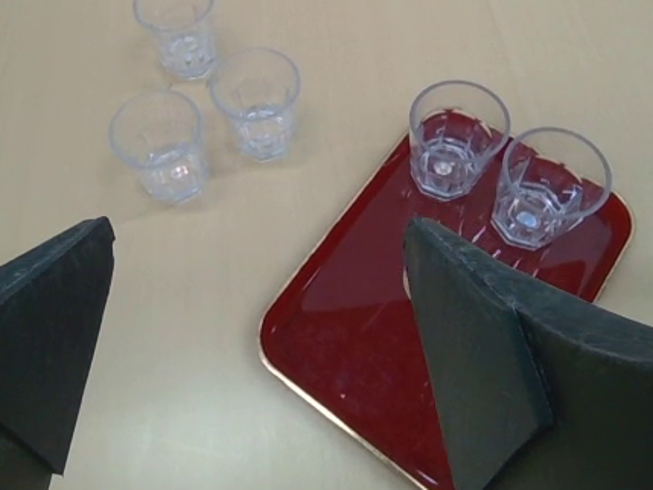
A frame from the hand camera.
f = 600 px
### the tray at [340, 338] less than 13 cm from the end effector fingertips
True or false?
false

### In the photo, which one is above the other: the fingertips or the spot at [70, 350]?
the fingertips

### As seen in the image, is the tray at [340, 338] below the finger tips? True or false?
true

